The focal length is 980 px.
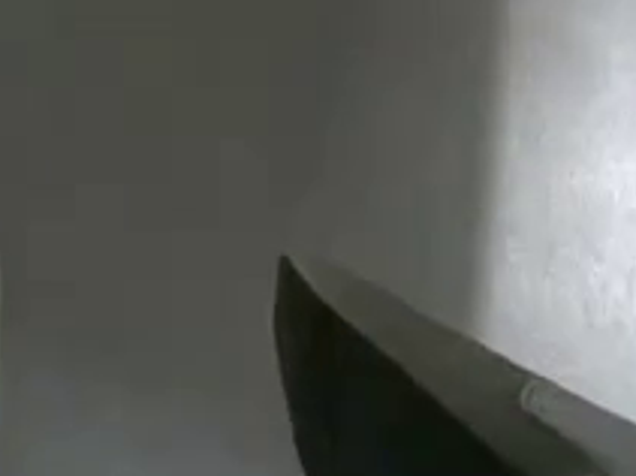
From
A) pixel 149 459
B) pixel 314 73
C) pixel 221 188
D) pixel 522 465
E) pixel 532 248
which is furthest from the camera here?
pixel 532 248

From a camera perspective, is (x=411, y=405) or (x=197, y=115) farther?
(x=197, y=115)

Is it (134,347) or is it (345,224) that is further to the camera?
(345,224)

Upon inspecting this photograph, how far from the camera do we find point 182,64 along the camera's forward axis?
308mm

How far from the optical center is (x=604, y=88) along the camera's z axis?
45.0 centimetres

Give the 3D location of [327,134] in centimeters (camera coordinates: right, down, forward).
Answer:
(0.2, -3.5, 34.1)

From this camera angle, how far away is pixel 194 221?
11.71 inches

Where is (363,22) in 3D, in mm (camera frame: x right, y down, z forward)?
(15, -78, 366)

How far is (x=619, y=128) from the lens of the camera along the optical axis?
449mm

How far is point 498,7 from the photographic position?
419 mm

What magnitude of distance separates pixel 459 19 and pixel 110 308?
20.1 centimetres

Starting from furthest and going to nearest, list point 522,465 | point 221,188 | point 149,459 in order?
point 221,188 > point 149,459 > point 522,465

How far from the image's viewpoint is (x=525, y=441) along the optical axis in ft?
0.243

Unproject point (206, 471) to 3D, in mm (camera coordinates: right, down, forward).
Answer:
(-32, 65, 280)

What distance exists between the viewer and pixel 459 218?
14.68 inches

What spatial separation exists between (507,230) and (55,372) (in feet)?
0.630

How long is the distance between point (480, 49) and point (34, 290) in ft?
0.720

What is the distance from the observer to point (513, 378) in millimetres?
85

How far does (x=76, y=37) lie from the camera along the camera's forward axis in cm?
28.5

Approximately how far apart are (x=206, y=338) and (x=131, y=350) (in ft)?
0.084

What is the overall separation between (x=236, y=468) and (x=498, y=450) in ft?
0.732

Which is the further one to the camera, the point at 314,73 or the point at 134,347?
the point at 314,73
